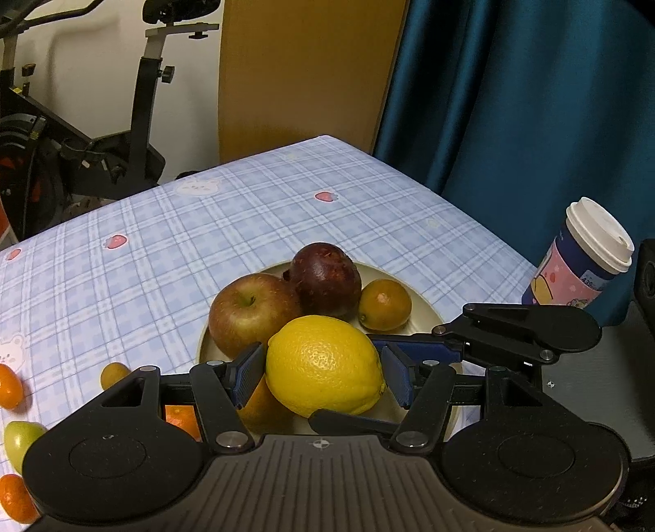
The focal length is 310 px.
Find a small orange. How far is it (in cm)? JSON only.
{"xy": [385, 304], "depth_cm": 23.1}
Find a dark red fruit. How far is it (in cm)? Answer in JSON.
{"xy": [326, 279], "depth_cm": 21.7}
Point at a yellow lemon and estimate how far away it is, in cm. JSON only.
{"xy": [323, 365], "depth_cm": 12.8}
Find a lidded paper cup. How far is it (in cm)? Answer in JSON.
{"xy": [585, 258], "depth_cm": 20.1}
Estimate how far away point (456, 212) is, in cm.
42.9
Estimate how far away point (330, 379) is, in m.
0.13
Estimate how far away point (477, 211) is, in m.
0.47
